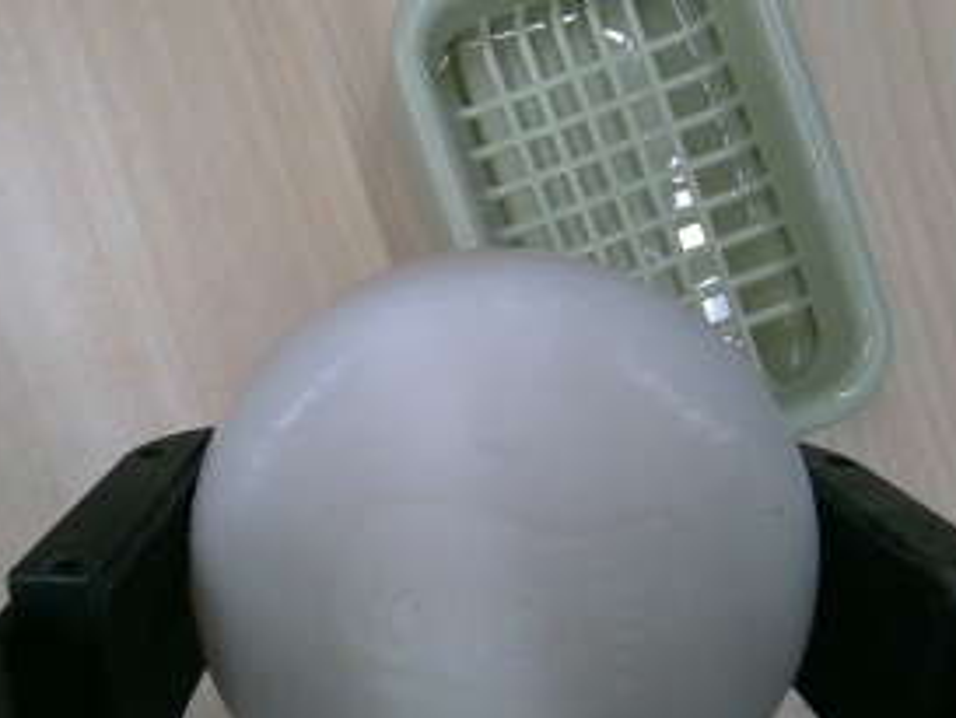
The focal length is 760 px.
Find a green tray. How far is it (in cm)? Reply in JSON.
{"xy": [611, 127], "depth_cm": 17.7}
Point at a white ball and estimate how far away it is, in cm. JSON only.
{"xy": [506, 534], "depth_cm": 6.7}
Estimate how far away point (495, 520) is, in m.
0.067
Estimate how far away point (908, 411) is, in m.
0.199
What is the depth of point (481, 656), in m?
0.069
